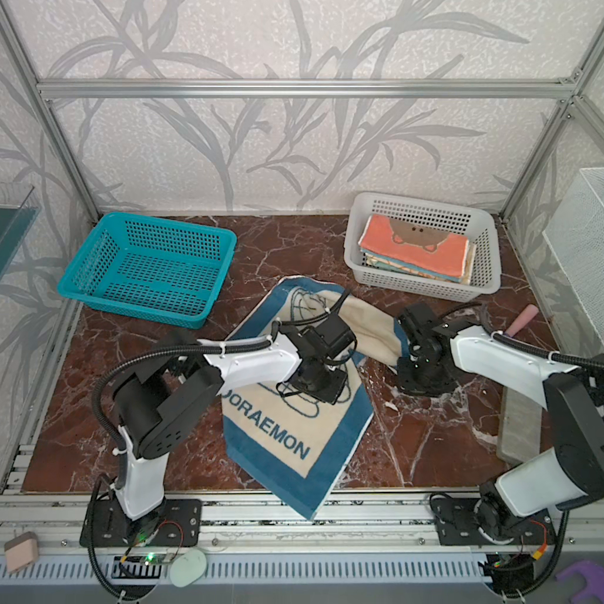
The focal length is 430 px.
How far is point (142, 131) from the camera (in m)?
1.08
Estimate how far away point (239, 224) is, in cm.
123.0
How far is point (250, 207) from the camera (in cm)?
128.6
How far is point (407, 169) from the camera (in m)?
1.19
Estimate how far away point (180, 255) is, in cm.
113.3
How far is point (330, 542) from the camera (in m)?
0.75
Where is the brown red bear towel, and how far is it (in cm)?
(432, 244), 110.7 cm
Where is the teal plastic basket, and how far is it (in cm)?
(135, 267), 113.0 cm
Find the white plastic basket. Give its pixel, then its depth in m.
(448, 252), 1.094 m
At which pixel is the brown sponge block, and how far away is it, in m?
(22, 551), 0.714 m
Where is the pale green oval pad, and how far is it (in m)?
(188, 565), 0.703 m
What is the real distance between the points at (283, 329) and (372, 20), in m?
0.66
